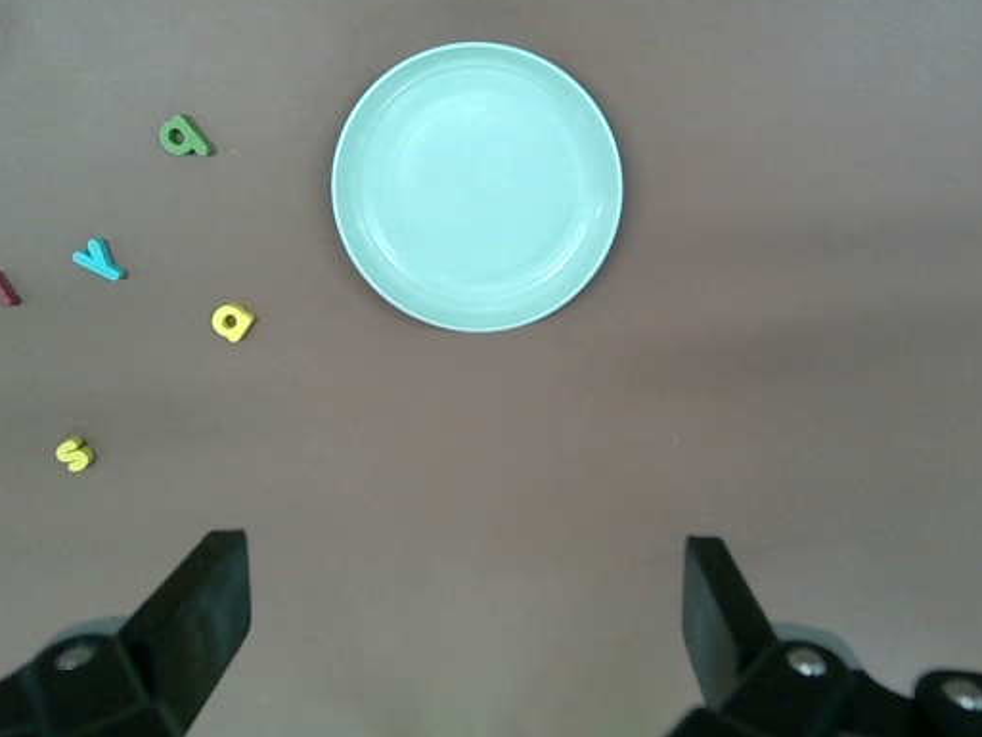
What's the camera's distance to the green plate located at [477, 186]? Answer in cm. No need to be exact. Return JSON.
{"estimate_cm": 52}
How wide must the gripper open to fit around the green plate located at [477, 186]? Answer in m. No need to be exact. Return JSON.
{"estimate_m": 0.20}
